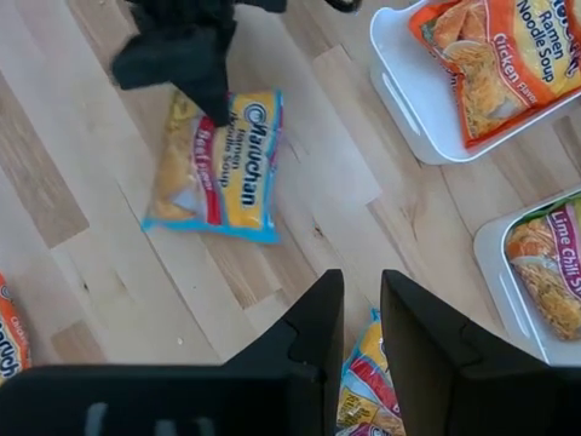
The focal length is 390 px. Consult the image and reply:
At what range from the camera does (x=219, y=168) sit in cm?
36.2

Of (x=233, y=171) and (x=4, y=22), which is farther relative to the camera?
(x=4, y=22)

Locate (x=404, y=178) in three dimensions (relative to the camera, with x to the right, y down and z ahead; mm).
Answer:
(113, -39, 377)

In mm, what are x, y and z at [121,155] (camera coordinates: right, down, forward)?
(-164, -61, 399)

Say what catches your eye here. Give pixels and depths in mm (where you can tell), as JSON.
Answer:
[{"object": "pale yellow-and-blue Maruchan packet", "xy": [219, 164], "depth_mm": 361}, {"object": "white tray", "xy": [401, 115]}]

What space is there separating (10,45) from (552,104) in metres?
0.511

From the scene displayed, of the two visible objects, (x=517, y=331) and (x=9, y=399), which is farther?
(x=517, y=331)

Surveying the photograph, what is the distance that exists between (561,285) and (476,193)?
0.112 metres

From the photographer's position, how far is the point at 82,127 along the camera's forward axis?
403mm

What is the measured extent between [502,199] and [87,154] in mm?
411

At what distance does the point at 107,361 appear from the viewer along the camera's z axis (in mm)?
392

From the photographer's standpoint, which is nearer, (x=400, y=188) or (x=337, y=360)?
(x=337, y=360)

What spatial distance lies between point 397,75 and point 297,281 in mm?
223

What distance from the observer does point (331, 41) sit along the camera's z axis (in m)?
0.387

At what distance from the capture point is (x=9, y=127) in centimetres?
40.9

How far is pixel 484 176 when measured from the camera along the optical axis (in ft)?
1.217

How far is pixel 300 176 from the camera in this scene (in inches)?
15.16

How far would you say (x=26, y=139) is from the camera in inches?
16.03
